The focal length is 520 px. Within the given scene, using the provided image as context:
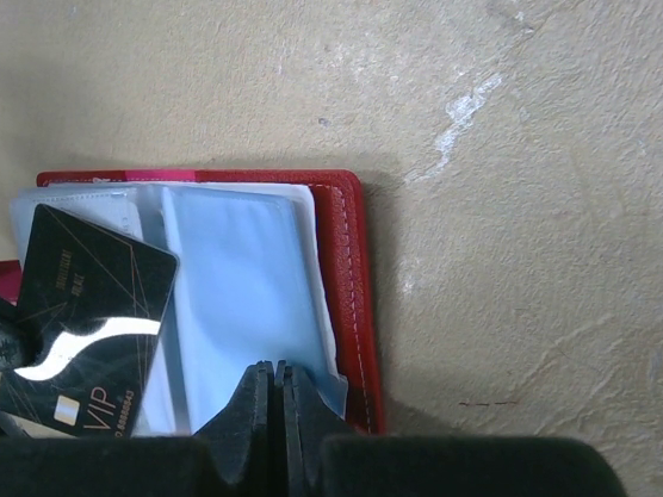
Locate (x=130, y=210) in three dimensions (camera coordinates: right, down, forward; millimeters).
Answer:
(-67, -13, 167)

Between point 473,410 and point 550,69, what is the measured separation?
78 millimetres

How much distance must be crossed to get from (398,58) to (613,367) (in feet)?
0.265

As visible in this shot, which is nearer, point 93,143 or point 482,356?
point 482,356

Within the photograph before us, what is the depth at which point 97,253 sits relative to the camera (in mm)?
172

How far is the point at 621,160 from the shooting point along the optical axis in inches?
4.02

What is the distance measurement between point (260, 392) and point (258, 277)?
1.75 inches

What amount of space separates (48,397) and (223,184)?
0.113 meters

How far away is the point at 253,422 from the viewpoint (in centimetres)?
9.1

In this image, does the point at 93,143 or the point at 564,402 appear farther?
the point at 93,143

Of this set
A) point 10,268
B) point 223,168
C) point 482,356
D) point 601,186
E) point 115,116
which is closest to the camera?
point 601,186

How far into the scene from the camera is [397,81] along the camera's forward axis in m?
0.123

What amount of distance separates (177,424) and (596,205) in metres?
0.150

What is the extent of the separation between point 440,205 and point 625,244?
38 mm

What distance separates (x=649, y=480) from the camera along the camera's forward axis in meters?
0.110

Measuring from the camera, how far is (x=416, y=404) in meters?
0.137

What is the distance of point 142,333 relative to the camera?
0.174 metres

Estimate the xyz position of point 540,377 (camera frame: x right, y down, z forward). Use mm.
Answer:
(46, 29, 118)

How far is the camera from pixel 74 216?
174 mm

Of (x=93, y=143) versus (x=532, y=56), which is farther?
(x=93, y=143)

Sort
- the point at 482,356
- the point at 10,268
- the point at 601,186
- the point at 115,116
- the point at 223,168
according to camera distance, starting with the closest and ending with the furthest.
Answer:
the point at 601,186, the point at 482,356, the point at 223,168, the point at 115,116, the point at 10,268

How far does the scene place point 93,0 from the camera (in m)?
0.177

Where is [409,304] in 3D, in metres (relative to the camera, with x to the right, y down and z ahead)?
(0.019, 0.014, 0.133)
